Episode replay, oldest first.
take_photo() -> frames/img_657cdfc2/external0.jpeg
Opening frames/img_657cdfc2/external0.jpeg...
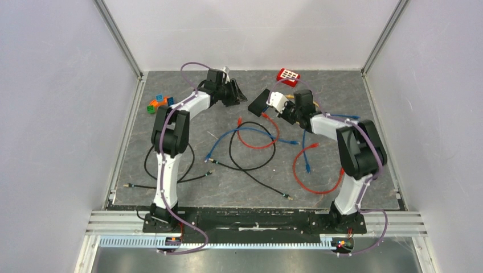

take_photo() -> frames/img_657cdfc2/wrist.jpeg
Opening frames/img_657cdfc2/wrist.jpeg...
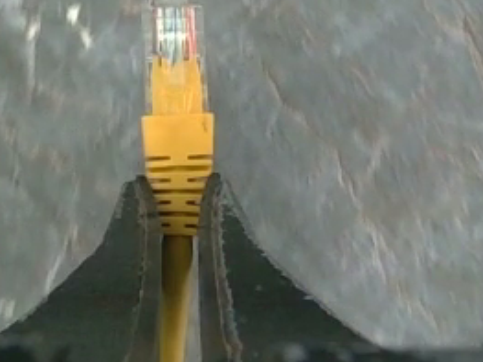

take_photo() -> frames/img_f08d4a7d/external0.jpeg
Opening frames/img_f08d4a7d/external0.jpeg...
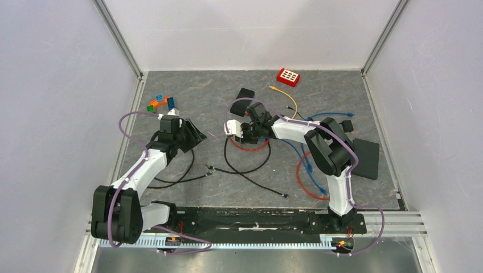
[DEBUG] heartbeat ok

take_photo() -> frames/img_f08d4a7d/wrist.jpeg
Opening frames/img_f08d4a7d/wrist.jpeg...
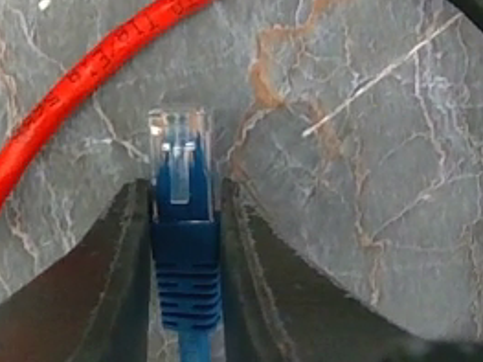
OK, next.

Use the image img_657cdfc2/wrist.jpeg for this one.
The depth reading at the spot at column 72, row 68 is 17.4 centimetres.
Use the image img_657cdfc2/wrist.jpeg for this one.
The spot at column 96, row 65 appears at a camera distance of 17.6 centimetres.
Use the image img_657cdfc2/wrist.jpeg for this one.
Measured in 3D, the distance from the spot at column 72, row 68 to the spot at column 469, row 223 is 12.4 centimetres.
